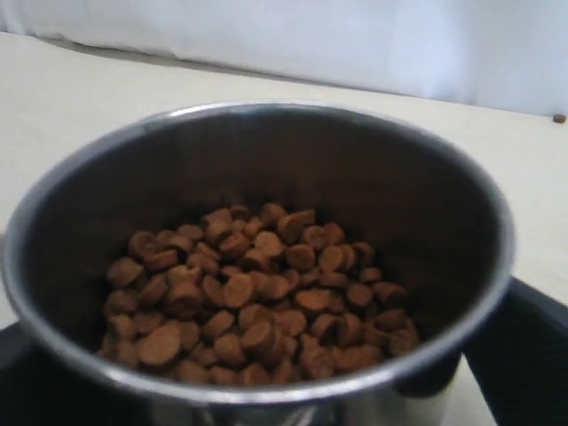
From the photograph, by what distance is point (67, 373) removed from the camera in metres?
0.064

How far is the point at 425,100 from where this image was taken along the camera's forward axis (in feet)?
1.095

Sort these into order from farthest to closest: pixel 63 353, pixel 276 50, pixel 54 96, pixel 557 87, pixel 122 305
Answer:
1. pixel 276 50
2. pixel 54 96
3. pixel 557 87
4. pixel 122 305
5. pixel 63 353

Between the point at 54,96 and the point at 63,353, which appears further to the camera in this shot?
the point at 54,96

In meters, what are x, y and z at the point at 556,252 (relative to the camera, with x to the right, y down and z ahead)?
(0.111, 0.023, 0.180)

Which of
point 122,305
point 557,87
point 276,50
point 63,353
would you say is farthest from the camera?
point 276,50

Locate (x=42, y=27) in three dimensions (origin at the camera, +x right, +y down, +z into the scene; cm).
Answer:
(-26.1, -18.3, 47.9)

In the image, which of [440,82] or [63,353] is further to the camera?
[440,82]

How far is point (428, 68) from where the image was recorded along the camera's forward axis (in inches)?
13.11

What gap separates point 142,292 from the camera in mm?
94

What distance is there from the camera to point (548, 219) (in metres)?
0.199

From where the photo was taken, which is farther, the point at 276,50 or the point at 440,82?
the point at 276,50

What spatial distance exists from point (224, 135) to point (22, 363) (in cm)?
6.2

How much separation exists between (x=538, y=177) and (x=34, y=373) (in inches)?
9.64

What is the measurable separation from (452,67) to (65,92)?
29.7 centimetres

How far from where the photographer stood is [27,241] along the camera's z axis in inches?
3.20

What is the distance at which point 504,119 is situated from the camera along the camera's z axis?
11.97 inches

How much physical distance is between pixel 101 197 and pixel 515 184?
0.207 meters

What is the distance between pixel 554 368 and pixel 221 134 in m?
0.080

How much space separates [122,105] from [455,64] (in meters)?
0.247

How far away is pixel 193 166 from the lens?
0.353 ft

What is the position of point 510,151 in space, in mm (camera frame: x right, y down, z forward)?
(135, -27, 263)

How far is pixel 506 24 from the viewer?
29.8 centimetres
